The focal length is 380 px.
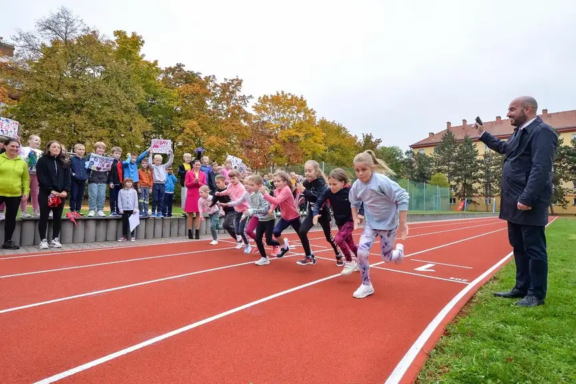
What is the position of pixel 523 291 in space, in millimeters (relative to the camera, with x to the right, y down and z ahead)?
(3057, 1293, 4957)

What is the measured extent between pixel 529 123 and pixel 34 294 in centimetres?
661

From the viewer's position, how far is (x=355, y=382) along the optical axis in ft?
9.27

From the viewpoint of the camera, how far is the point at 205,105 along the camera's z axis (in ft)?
95.7

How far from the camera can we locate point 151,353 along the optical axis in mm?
3254

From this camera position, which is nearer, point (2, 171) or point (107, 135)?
point (2, 171)

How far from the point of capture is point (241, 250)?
9.42 metres

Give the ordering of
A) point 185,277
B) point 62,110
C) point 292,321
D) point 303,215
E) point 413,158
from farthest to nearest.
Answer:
point 413,158
point 62,110
point 303,215
point 185,277
point 292,321

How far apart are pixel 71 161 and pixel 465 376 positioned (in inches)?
402

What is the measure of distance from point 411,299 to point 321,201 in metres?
2.22

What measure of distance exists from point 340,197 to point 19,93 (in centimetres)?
2315

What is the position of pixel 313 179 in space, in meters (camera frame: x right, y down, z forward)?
(0.49, -0.25, 7.26)

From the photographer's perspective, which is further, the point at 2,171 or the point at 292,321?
the point at 2,171

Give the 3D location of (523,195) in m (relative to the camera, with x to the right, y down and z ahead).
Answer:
(2.69, 0.04, 4.36)

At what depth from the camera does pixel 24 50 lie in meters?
23.7

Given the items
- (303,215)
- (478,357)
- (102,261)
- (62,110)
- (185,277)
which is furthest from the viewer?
(62,110)

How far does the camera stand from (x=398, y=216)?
5.16 metres

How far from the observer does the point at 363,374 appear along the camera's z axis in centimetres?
296

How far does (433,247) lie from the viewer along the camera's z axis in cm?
1139

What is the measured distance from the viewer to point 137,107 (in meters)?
26.2

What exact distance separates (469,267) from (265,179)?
1099cm

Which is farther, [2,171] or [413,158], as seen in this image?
[413,158]

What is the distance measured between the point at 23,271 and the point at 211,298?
3.60m
